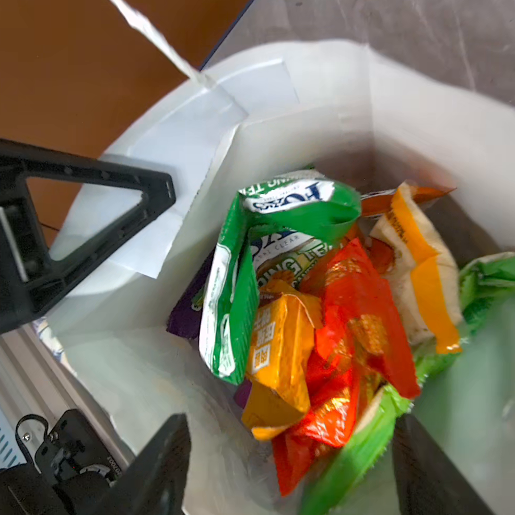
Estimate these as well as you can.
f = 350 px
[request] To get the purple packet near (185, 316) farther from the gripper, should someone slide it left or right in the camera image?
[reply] left
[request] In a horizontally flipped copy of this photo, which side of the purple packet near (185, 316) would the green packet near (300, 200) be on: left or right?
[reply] left
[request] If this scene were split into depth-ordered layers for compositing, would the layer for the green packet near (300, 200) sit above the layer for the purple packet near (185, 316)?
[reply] yes
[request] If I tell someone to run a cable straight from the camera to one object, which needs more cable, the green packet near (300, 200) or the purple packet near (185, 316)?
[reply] the purple packet
